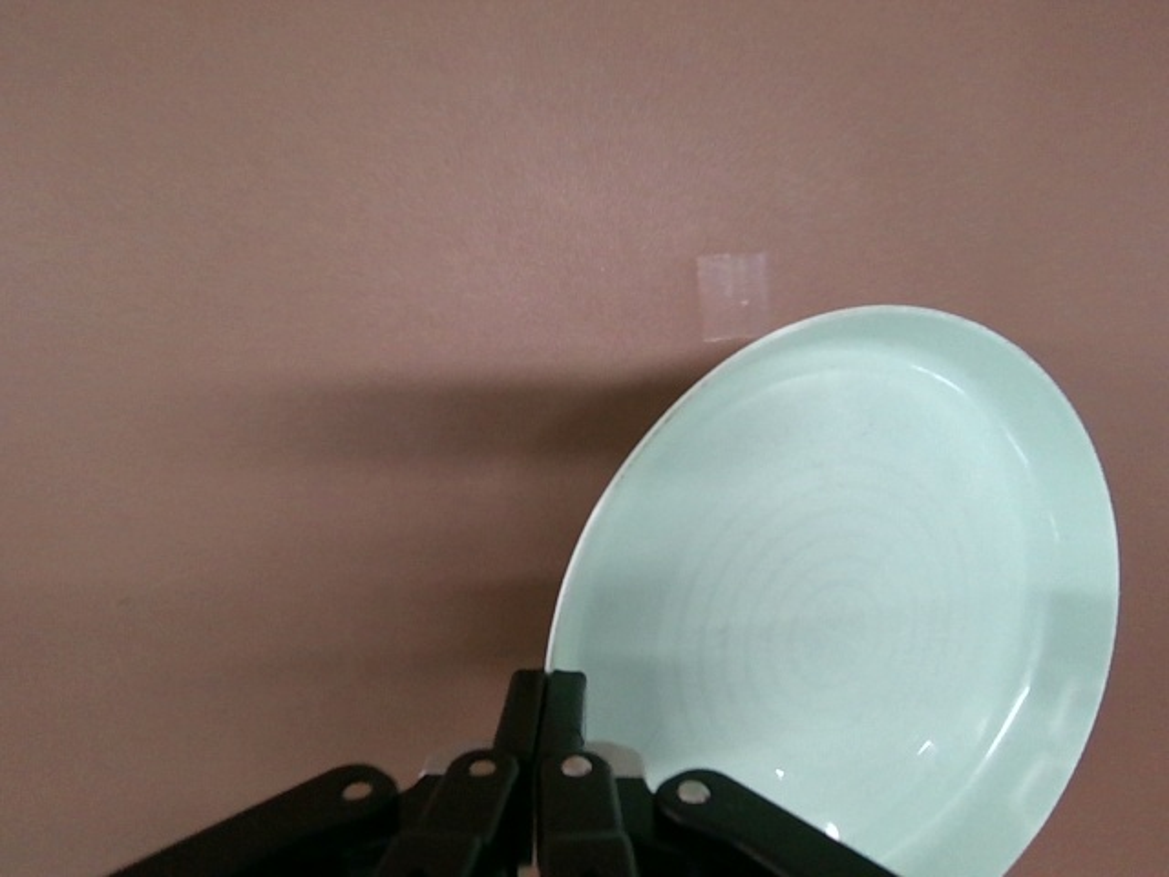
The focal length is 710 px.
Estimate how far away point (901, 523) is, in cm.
19.2
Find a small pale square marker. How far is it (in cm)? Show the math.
Location: (733, 278)
Endpoints: (731, 255), (736, 337)
Size in pixels = sqrt((736 - 731)**2 + (337 - 255)**2) = 82 px
Physical size ~ 2.8 cm
Distance = focal length * physical size / size in pixels = 710 * 2.8 / 82 = 24.2 cm
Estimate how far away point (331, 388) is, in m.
0.25
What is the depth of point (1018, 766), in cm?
20.4
